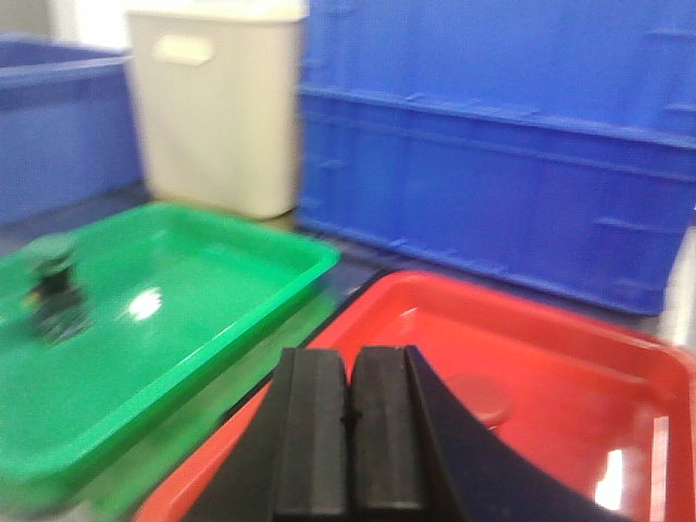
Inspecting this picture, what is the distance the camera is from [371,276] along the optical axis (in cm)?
55.3

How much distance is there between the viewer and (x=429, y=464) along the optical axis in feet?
0.255

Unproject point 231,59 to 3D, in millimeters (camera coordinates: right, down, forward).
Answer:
(-127, -201, 588)

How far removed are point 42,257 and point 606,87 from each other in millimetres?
469

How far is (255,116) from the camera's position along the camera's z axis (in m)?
0.612

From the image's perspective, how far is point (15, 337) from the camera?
43.5 cm

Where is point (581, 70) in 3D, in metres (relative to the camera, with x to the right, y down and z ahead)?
(0.199, -0.147, 0.458)

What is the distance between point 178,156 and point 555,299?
47.7 centimetres

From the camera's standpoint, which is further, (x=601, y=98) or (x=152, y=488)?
(x=601, y=98)

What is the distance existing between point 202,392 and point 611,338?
30.9cm

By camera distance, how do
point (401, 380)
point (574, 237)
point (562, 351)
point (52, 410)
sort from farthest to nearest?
point (574, 237) → point (562, 351) → point (52, 410) → point (401, 380)

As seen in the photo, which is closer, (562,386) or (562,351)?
(562,386)

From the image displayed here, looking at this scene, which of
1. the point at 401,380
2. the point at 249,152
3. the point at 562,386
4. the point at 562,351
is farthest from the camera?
the point at 249,152

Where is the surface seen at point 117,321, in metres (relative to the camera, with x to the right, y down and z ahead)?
(-0.196, 0.067, 0.460)

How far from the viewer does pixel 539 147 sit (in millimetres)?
491

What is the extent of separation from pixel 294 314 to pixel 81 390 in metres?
0.177

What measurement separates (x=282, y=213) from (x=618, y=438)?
0.453 meters

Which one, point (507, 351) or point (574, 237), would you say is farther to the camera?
point (574, 237)

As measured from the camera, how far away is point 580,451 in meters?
0.346

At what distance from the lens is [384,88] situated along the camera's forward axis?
0.550 m

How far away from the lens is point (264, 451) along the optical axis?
0.261 ft

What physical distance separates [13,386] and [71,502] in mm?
135

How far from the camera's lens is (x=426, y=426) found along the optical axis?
8.4 cm
